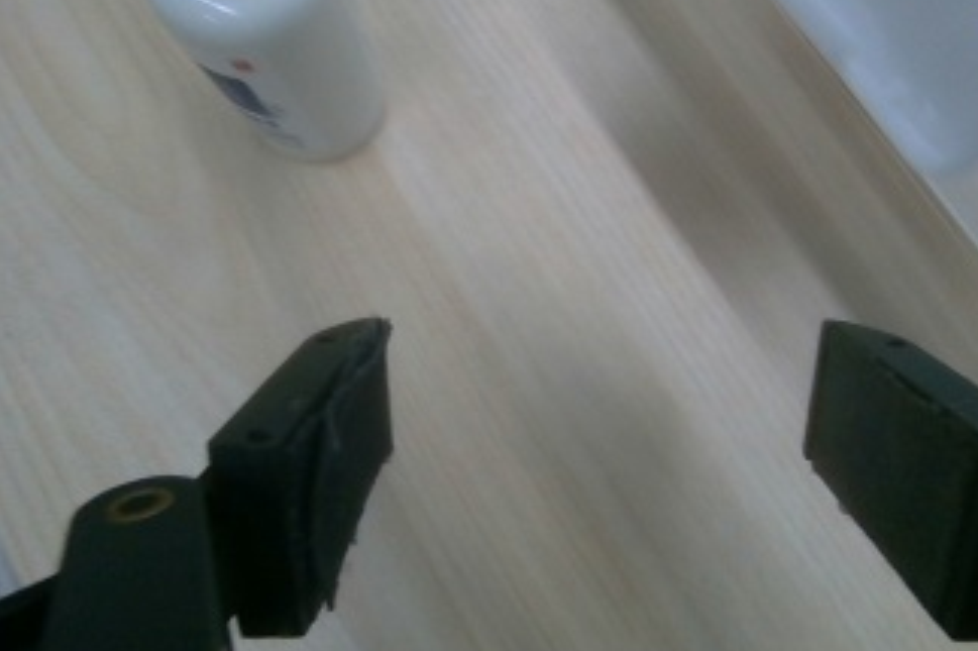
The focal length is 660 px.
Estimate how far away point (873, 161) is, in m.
0.155
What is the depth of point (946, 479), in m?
0.072
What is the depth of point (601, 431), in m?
0.143
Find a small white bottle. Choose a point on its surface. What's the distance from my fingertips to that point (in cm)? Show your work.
Where the fingertips would meet: at (589, 352), depth ≈ 11.2 cm
Small white bottle: at (255, 7), depth ≈ 10.2 cm
Ahead = object depth - fingertip depth = 10.2 - 11.2 = -1.0 cm
Right of the fingertips ≈ -5.3 cm
Down from the fingertips ≈ -5.4 cm
Distance = √(ahead² + right² + down²) = √((-1.0)² + (-5.3)² + (-5.4)²) = 7.6 cm
